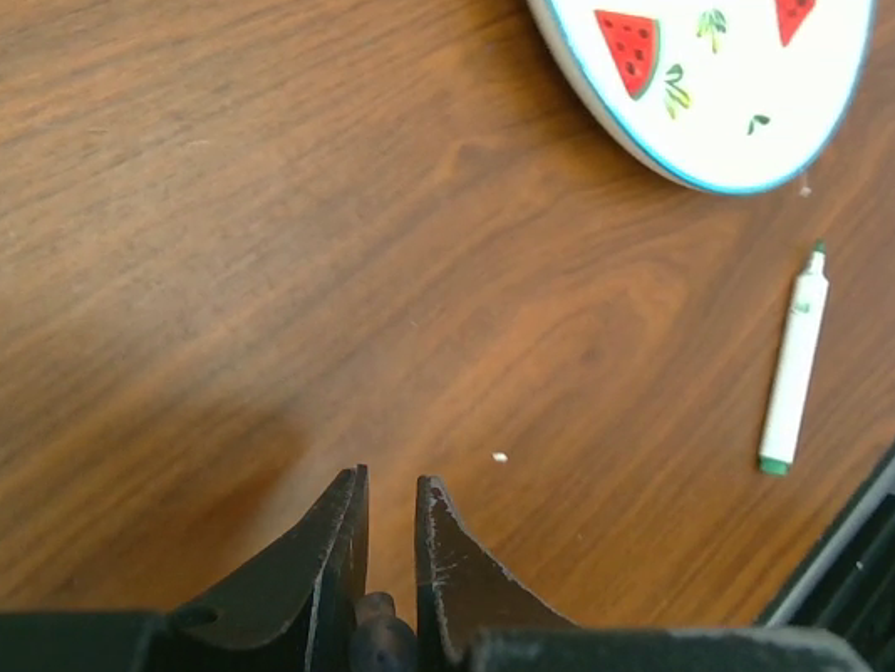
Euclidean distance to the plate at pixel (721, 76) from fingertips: 21.6 cm
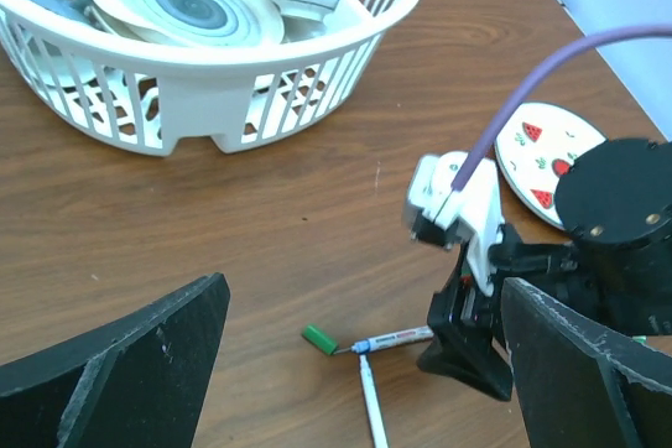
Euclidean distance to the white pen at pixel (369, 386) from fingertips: 28.3 cm
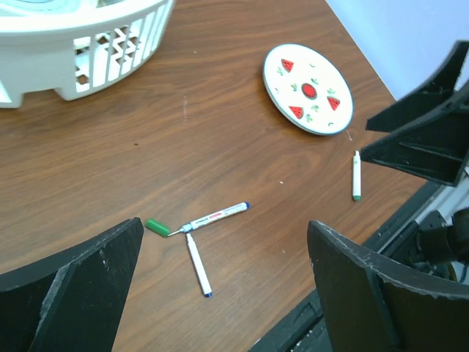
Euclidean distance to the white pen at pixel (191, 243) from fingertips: 23.4 cm
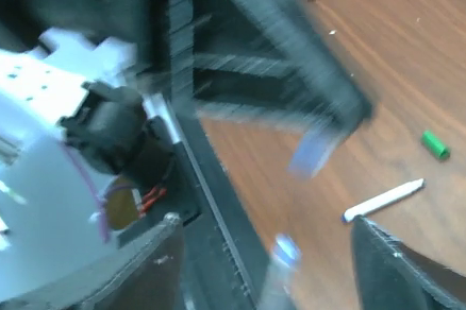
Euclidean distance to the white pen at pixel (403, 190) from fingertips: 28.2 cm
